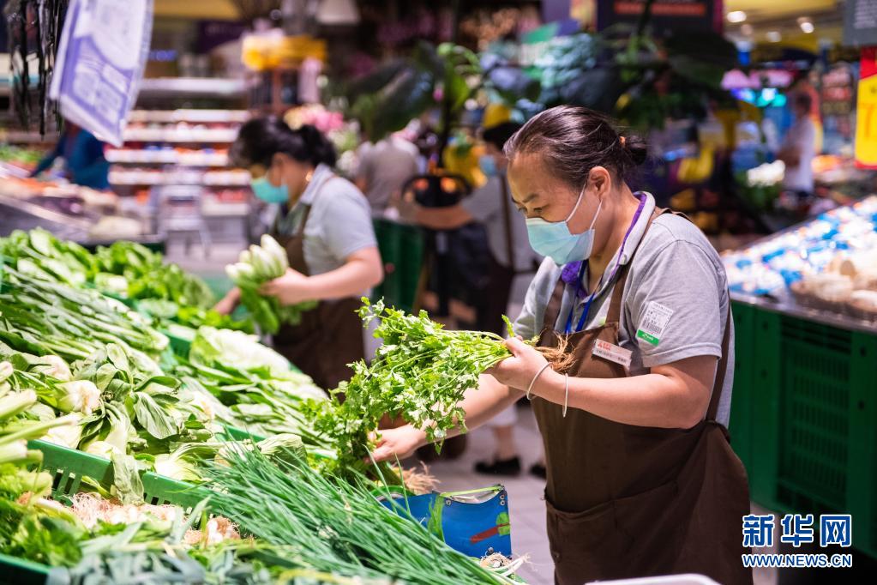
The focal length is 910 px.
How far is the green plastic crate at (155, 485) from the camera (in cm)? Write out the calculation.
Opposite edges: (30, 446), (208, 494)
Physical span ≈ 38.3 cm
Span in the image = √((208 − 30)² + (494 − 446)²) = 184 px
Depth = focal length × physical span / span in the image = 910 × 38.3 / 184 = 189.4 cm
